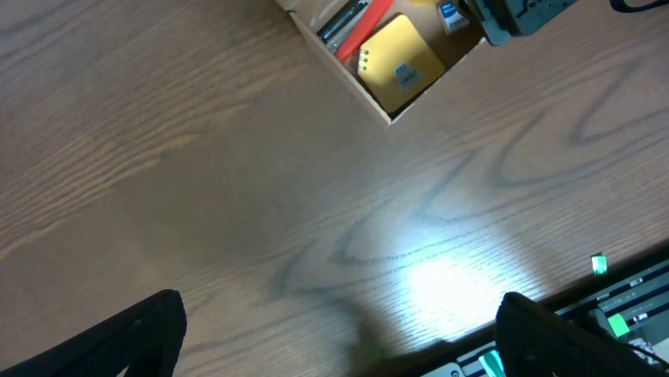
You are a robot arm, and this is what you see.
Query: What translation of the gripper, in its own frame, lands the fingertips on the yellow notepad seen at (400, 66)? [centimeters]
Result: right by 7.0 cm, up by 2.9 cm, forward by 32.5 cm
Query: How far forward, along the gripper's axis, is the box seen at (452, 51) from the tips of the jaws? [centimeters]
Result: 33.7 cm
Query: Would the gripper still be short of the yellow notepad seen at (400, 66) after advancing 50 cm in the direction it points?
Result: nope
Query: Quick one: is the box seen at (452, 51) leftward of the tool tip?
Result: nope
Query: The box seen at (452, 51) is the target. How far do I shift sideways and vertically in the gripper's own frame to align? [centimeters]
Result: right by 12.9 cm, up by 4.4 cm
